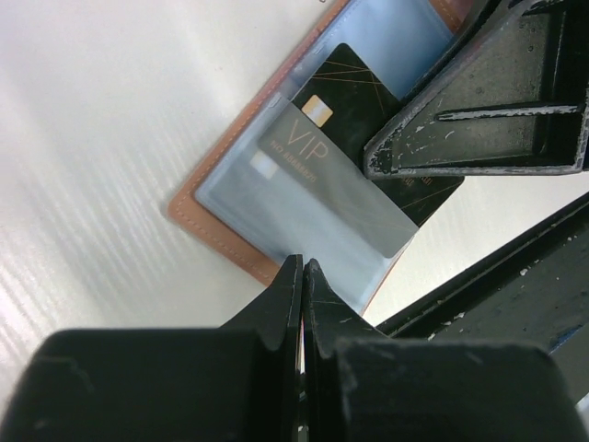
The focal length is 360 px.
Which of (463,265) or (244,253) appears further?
(463,265)

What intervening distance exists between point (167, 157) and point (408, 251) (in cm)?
12.7

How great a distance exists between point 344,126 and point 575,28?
86 millimetres

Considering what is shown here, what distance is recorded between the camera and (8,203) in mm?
123

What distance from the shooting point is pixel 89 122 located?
130mm

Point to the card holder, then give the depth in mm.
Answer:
(275,216), 151 mm

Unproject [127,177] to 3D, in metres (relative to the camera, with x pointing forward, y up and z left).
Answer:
(0.136, 0.017, 0.065)

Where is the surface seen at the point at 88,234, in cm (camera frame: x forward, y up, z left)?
(13.3, -0.5, 7.9)

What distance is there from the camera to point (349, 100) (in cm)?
15.2

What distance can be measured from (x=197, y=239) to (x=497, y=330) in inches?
7.43

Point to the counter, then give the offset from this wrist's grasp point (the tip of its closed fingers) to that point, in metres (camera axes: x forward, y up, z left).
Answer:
(93,137), offset (-0.019, 0.050, 0.076)

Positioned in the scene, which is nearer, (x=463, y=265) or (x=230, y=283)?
(x=230, y=283)

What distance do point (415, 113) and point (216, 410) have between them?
0.444 ft

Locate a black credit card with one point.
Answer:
(348, 93)

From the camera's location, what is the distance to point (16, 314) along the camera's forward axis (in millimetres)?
128

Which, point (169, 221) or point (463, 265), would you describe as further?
point (463, 265)

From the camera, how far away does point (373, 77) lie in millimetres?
154

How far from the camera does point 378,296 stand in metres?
0.186

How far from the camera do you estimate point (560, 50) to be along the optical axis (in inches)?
5.06

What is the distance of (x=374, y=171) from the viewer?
0.152 meters
